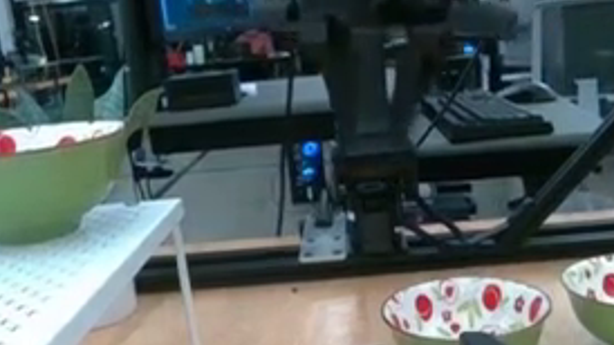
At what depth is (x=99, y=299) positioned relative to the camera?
0.31m

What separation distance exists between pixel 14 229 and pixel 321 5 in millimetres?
246

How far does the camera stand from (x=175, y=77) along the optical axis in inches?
49.42

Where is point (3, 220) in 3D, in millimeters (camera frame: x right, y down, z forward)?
(-156, 25, 380)

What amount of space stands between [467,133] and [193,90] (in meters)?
0.50

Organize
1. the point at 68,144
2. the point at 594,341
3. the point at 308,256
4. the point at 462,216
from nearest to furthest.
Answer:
the point at 68,144 → the point at 594,341 → the point at 308,256 → the point at 462,216

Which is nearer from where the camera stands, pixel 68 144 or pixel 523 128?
pixel 68 144

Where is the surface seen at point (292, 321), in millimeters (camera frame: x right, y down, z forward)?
(-13, 135, 650)

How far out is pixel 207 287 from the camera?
765mm

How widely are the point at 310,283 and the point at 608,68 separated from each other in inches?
81.67

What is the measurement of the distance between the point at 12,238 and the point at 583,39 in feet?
7.88

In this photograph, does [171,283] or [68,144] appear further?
[171,283]

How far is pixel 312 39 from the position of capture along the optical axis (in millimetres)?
517

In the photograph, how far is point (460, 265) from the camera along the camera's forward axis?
0.74 meters

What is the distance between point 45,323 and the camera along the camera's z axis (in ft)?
0.91

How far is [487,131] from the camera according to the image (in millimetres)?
999

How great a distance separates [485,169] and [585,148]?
0.24m

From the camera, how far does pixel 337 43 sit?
0.51 metres

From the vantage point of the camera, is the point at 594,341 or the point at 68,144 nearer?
the point at 68,144

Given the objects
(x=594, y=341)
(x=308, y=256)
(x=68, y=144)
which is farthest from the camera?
(x=308, y=256)

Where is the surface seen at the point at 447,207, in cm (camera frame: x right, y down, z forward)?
(18.9, 4.8, 96.9)

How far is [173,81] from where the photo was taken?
125.2cm

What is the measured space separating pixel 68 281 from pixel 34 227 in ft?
0.24
